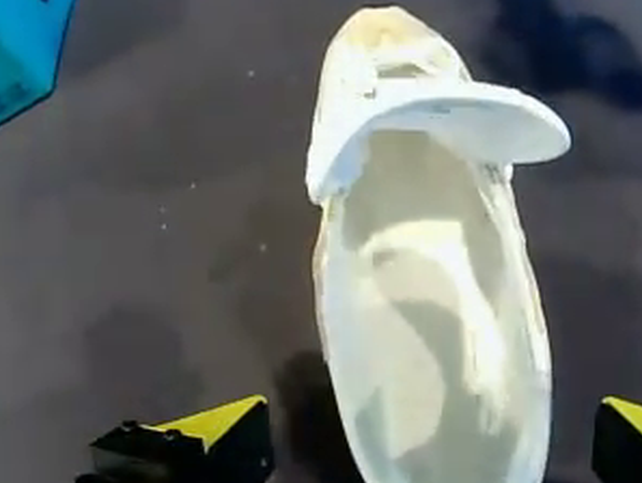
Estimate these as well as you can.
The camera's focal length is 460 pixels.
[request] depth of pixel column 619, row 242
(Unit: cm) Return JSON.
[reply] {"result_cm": 23.7}
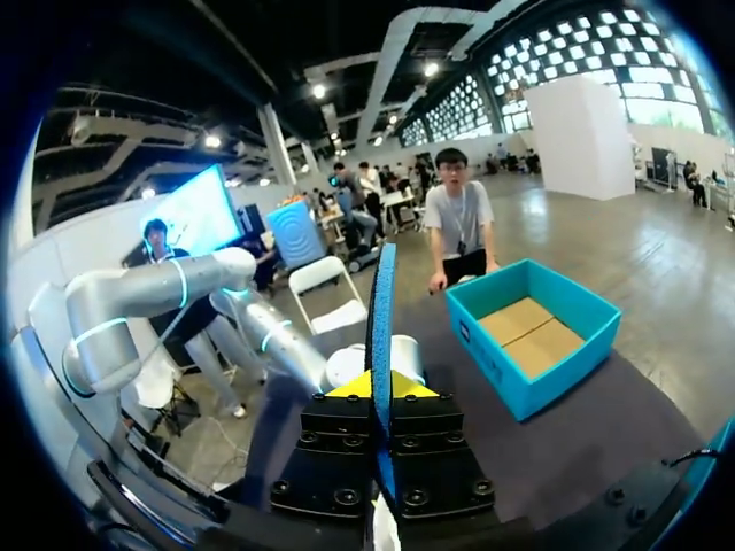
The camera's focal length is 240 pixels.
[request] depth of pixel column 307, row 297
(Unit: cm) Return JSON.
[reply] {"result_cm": 325.0}
